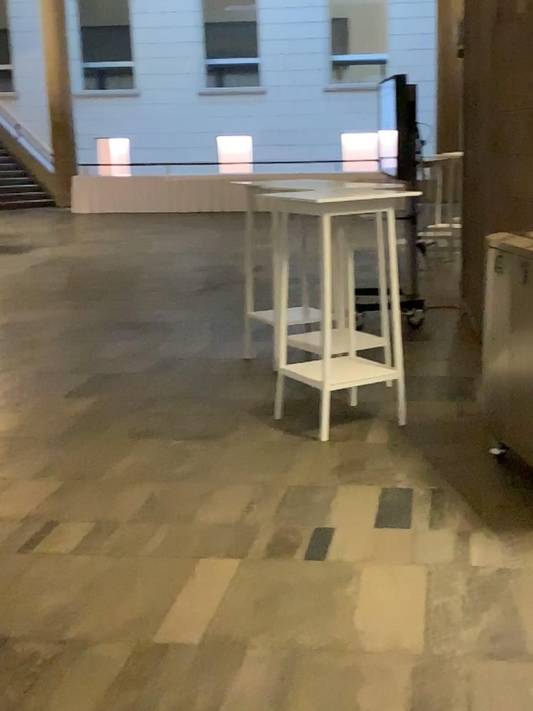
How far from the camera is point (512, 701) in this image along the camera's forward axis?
257 centimetres

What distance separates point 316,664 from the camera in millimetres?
2803

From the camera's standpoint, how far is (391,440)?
15.7 feet

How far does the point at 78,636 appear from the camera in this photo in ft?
9.87

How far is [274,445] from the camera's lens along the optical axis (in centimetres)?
479

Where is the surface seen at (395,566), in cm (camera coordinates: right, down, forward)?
(45, 72, 340)

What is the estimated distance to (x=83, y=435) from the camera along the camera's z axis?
4.97 meters

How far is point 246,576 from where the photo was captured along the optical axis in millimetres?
3386

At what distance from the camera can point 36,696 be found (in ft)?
8.86

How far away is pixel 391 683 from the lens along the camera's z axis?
2.69m
